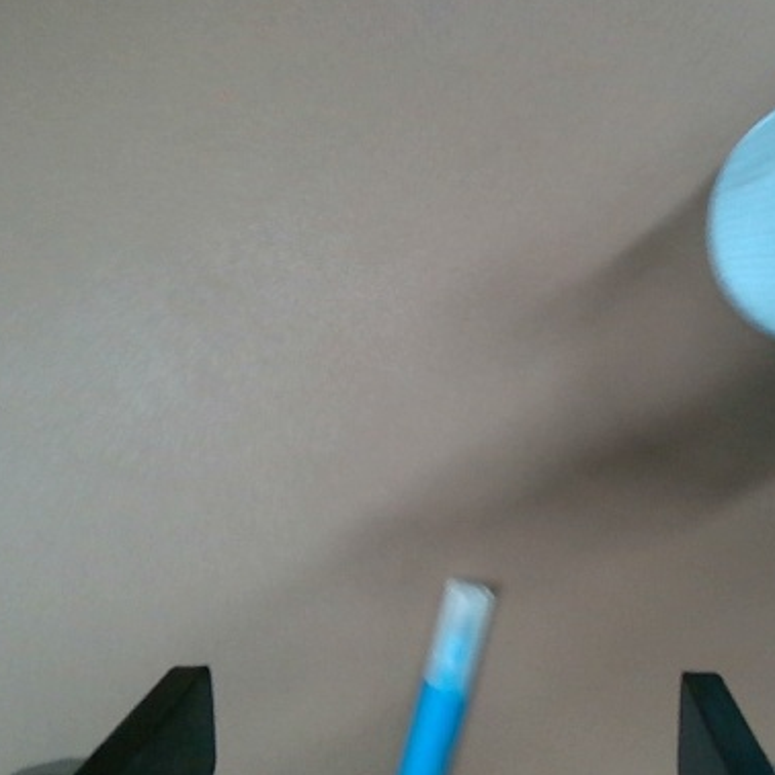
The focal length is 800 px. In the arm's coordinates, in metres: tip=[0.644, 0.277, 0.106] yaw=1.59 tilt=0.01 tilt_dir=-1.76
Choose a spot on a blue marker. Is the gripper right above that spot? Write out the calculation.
Blue marker: pixel (468, 601)
Where the gripper would land: (475, 543)
Gap right in the image ~ -0.003 m
Gap up in the image ~ -0.020 m
Image right, in the arm's axes = (cos(yaw), sin(yaw)) = (cos(1.59), sin(1.59)) = (-0.019, 1.000)
Image up, in the arm's axes = (-sin(yaw), cos(yaw)) = (-1.000, -0.019)
Move = gap right * image right + gap up * image up = -0.003 * (-0.019, 1.000) + (-0.020) * (-1.000, -0.019) = (0.020, -0.003) m
Target = tip + move = (0.644, 0.277) + (0.020, -0.003) = (0.664, 0.274) m
Distance to move = sqrt(0.020**2 + (-0.003)**2) = 0.02022 m
Lined up (within 0.02 m)? 0.02022 >= 0.02, so no
